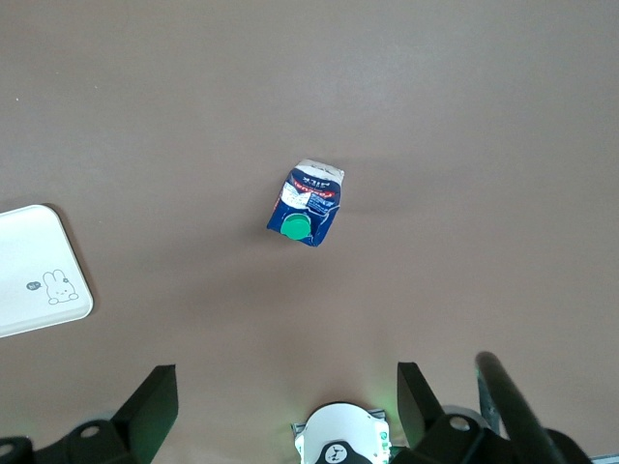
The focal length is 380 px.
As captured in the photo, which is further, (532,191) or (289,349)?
(289,349)

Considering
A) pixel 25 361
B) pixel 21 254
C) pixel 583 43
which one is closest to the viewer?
pixel 583 43

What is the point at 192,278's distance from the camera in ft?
2.218

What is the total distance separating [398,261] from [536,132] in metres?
0.303

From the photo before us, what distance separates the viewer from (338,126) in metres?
0.605

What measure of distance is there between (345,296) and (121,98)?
19.83 inches

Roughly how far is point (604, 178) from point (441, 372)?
43.7cm

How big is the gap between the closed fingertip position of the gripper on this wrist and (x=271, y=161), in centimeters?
49.5

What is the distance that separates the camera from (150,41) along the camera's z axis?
0.581 metres

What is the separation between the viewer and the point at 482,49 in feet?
1.872

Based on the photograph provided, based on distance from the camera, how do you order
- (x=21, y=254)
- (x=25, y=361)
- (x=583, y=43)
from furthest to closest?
(x=25, y=361) > (x=21, y=254) > (x=583, y=43)

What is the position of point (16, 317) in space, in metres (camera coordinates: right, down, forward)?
(-0.554, 0.158, 0.697)

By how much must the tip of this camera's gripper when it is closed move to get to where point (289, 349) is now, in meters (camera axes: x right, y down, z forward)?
(-0.031, 0.159, 0.541)

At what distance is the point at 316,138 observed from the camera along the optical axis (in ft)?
2.003

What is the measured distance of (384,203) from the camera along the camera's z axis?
63.3 cm

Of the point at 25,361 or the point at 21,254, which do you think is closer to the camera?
the point at 21,254

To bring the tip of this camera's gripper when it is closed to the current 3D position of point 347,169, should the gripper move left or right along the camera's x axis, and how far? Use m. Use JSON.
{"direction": "right", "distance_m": 0.070}

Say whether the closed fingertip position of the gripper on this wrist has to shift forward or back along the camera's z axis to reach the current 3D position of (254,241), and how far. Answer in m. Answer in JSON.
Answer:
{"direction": "forward", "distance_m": 0.492}

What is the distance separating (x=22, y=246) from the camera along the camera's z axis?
26.07 inches

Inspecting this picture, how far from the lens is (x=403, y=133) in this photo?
605 millimetres

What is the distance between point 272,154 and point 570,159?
0.487m

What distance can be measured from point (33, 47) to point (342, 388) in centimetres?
78.9

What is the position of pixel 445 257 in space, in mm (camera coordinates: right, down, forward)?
(233, 42, 652)

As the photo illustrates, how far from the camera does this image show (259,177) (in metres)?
0.629

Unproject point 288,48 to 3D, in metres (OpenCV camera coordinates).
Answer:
(-0.036, -0.287, 0.578)

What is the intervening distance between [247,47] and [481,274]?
54.4 cm
